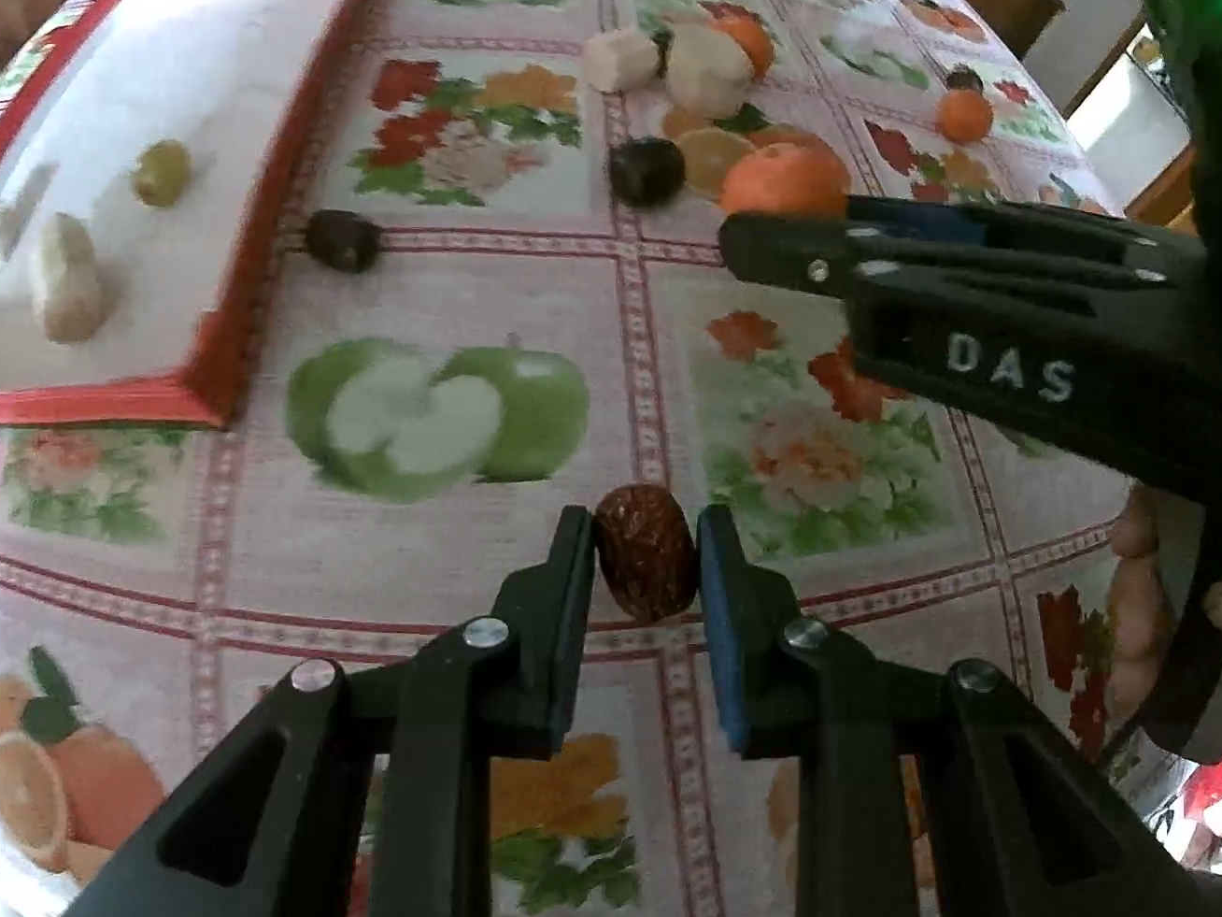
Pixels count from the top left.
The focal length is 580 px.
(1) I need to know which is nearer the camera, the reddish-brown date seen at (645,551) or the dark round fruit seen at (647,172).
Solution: The reddish-brown date.
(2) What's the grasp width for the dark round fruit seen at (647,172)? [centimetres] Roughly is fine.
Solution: 3 cm.
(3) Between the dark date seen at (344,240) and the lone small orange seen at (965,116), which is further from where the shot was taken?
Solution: The lone small orange.
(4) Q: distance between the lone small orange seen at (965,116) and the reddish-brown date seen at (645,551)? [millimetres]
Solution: 309 mm.
